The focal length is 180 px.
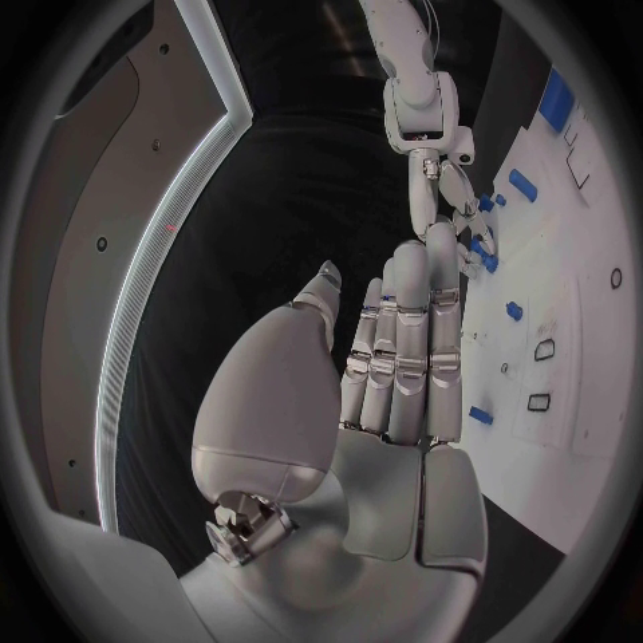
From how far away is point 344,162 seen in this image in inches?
31.75

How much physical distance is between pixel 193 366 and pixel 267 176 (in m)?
0.888

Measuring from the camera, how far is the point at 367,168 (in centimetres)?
78.0

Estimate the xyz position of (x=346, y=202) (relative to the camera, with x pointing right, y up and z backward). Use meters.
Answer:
(0.092, 0.435, -0.758)

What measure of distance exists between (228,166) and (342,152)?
2.603 feet

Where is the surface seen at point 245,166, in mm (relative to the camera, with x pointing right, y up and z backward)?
(-511, 800, -941)

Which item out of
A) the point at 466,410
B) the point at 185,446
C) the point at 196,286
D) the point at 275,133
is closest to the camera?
the point at 466,410

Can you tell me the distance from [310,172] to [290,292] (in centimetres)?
54.9

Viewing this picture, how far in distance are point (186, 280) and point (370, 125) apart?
4.266ft

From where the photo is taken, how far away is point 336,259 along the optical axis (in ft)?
2.335

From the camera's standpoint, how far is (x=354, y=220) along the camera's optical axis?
735mm

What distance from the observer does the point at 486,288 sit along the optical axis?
218 millimetres

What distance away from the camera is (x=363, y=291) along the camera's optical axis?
0.675 metres

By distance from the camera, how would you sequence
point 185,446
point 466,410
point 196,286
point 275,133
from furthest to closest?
point 275,133 > point 196,286 > point 185,446 > point 466,410

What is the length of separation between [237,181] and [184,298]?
640 mm

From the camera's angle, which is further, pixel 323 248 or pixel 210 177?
pixel 210 177

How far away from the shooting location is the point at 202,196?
97.1 cm

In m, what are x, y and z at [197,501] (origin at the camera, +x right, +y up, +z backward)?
(-0.596, -0.666, -0.564)

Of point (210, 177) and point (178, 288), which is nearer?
point (178, 288)

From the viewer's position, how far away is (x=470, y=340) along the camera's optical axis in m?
0.234

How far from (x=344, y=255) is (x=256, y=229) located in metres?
0.443

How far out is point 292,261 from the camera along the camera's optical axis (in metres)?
0.734
